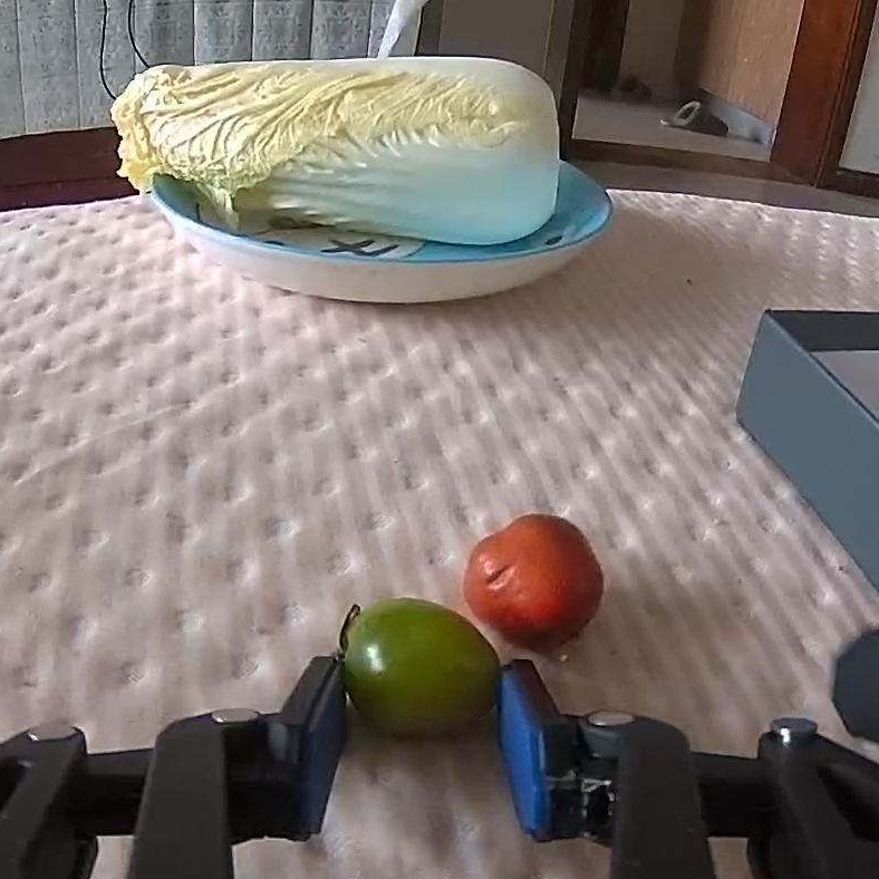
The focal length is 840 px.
- Hmm, which would you say is smaller in real life, the cabbage or the green fruit at column 422, row 674?
(A) the green fruit
(B) the cabbage
- (A) the green fruit
- The cabbage is the goal; which way does the green fruit at column 422, row 674 move relative to the camera: farther or closer?
(A) closer
(B) farther
- (B) farther
- For moving the green fruit at column 422, row 674 to the cabbage, state the direction in the image: up or down.
(A) up
(B) down
- (A) up
